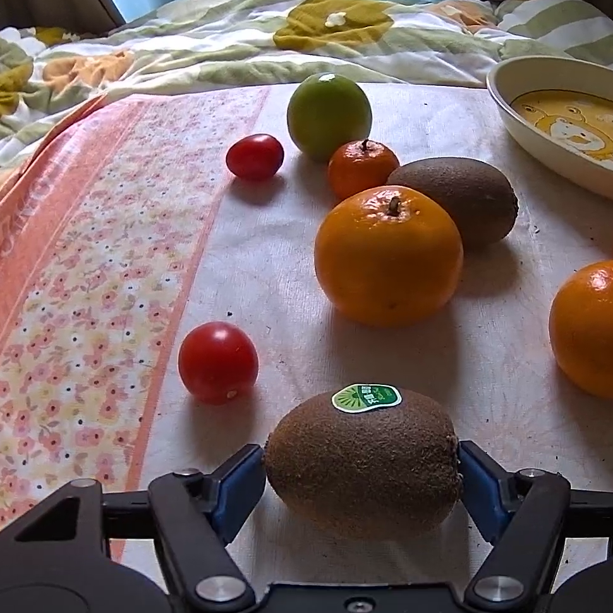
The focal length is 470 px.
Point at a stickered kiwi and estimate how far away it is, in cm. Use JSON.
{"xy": [363, 464], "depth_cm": 12.3}
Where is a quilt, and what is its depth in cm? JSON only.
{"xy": [241, 35], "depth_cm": 84.2}
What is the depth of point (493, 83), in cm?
27.8
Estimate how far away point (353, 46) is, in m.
0.767
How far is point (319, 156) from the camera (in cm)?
26.7
